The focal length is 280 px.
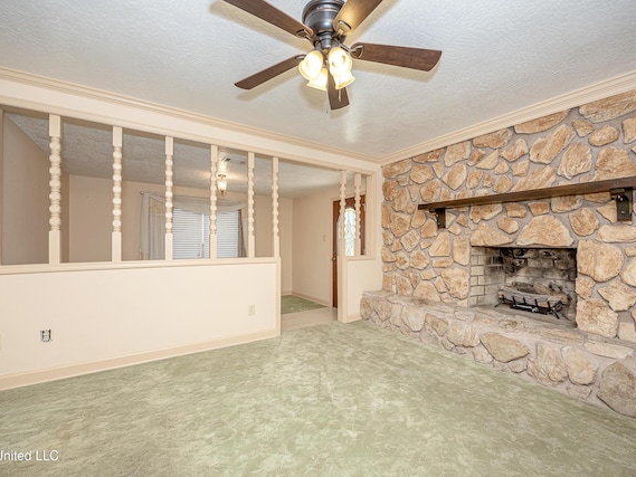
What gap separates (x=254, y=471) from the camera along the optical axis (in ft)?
4.57

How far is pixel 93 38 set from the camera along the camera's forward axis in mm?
1799

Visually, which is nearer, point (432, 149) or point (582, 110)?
point (582, 110)

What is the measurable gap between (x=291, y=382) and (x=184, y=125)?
8.78 ft

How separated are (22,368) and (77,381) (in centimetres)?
40

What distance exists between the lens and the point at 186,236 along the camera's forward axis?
19.2 ft

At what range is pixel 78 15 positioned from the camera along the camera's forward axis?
5.31ft

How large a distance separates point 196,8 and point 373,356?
2.99 m

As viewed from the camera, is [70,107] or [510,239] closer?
[70,107]

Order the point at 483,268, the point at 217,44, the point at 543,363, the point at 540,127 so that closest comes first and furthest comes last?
the point at 217,44, the point at 543,363, the point at 540,127, the point at 483,268

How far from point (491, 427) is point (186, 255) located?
5.72 m

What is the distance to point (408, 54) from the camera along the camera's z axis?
55.6 inches

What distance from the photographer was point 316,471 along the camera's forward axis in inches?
54.8

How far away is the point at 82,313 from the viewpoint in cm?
241

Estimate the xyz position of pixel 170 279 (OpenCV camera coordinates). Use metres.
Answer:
(-1.47, 0.41, 2.81)

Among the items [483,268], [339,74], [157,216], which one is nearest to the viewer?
[339,74]

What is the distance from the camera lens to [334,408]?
1920 mm

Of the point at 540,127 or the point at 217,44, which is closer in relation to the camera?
the point at 217,44

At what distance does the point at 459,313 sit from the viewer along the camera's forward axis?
2.95 m

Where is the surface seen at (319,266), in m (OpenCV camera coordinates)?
(0.02, 0.60, 6.03)

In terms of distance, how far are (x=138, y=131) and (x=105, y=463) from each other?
8.58ft

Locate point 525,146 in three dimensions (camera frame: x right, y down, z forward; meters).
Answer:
(2.02, -0.89, 2.71)

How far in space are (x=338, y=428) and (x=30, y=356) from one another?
247 cm
